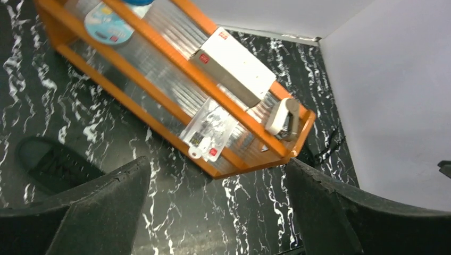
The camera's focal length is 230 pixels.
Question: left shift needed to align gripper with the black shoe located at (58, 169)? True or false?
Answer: True

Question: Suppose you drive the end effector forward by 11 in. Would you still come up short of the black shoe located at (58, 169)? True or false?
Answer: False

